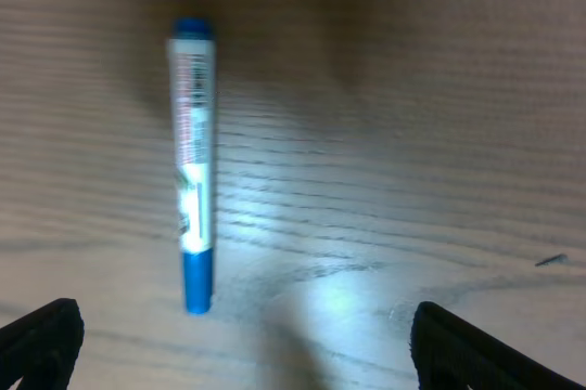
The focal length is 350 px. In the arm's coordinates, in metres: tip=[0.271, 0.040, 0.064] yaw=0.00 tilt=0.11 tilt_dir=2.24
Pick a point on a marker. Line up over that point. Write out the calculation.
Marker: pixel (191, 43)
Where the gripper would land: (251, 204)
Error right in the picture: about -0.023 m
Error up in the picture: about 0.071 m
Picture right, in the arm's axes = (cos(yaw), sin(yaw)) = (cos(0.00), sin(0.00)) = (1.000, 0.000)
Picture up, in the arm's axes = (-sin(yaw), cos(yaw)) = (0.000, 1.000)
Move = error right * picture right + error up * picture up = -0.023 * (1.000, 0.000) + 0.071 * (0.000, 1.000) = (-0.023, 0.071) m
Target = tip + move = (0.271, 0.040) + (-0.023, 0.071) = (0.248, 0.111) m
Distance to move = sqrt((-0.023)^2 + 0.071^2) = 0.075 m
Lined up to begin with (within 0.02 m)? 0.075 >= 0.02, so no
